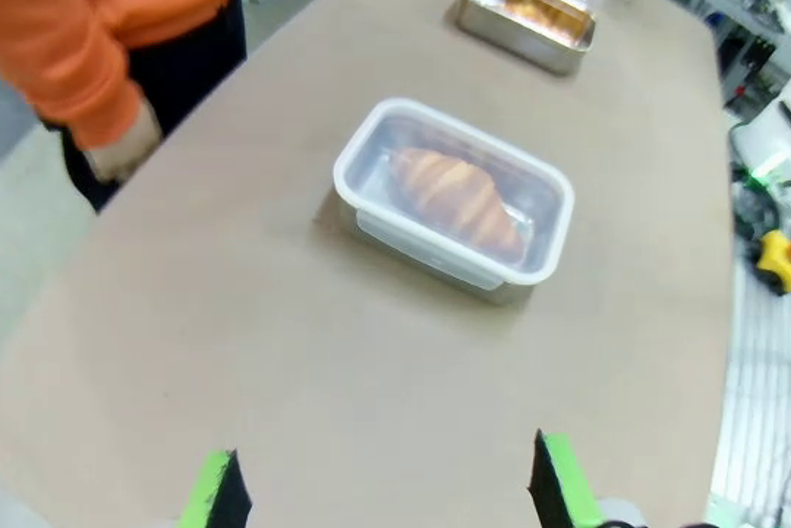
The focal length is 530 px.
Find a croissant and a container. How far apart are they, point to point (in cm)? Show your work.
Croissant: pixel (446, 189), depth: about 47.2 cm
Container: pixel (533, 192), depth: about 46.2 cm
Difference in the image plane: about 8.1 cm
Depth difference = 47.2 - 46.2 = 1.0 cm
Total distance = sqrt(difference in the image plane^2 + depth difference^2) = sqrt(8.1^2 + 1.0^2) = 8.2 cm
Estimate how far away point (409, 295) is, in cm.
43.2
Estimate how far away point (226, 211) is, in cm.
43.4
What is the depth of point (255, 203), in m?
0.443
